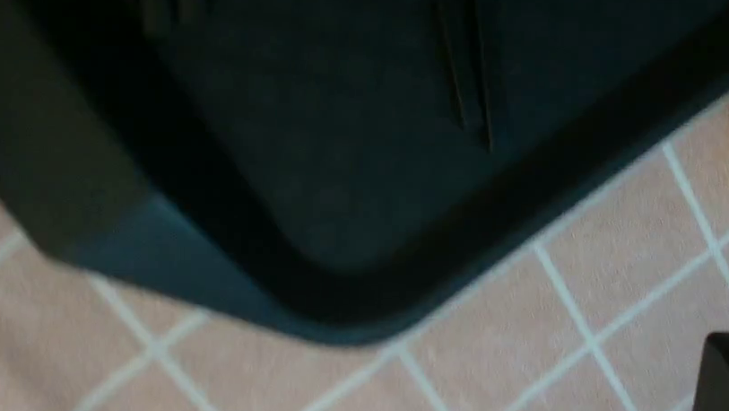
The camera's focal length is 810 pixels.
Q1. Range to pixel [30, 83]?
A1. The camera is 16.0 centimeters from pixel [30, 83].

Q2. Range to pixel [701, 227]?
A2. The camera is 24.8 centimeters from pixel [701, 227].

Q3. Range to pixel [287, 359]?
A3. The camera is 22.4 centimeters from pixel [287, 359].

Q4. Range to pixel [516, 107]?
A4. The camera is 22.0 centimeters from pixel [516, 107].

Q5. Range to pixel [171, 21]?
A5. The camera is 19.5 centimeters from pixel [171, 21].

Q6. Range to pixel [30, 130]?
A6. The camera is 16.2 centimeters from pixel [30, 130].

